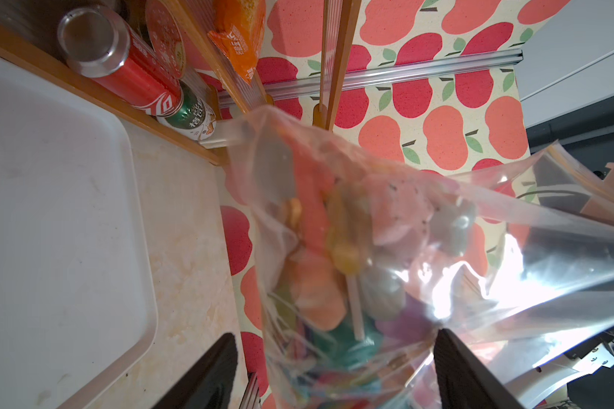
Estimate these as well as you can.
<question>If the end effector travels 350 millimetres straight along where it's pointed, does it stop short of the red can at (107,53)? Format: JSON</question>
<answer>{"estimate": false}</answer>
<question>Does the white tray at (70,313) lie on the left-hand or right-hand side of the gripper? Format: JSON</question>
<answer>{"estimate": "left"}</answer>
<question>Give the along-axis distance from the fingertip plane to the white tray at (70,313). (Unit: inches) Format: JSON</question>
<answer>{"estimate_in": 3.7}</answer>
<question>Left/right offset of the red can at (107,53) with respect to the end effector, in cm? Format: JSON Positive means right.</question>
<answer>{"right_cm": -20.5}</answer>
